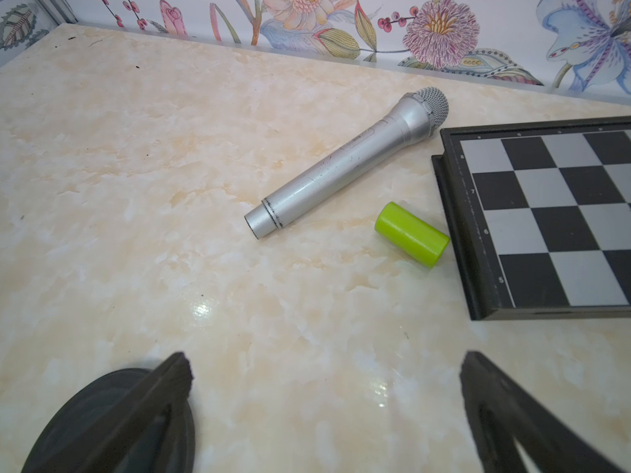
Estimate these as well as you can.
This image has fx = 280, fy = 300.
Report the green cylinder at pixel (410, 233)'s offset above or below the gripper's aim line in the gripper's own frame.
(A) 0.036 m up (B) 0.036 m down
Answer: (B)
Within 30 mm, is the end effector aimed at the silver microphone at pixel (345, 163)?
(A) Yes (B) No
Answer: (A)
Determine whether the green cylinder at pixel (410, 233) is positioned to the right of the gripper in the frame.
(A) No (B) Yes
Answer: (B)
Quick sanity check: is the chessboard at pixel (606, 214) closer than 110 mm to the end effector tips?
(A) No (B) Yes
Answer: (A)
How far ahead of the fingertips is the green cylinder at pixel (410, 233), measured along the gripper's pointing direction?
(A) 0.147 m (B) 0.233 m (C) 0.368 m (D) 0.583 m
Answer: (A)
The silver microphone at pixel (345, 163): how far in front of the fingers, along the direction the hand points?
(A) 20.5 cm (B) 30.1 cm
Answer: (A)
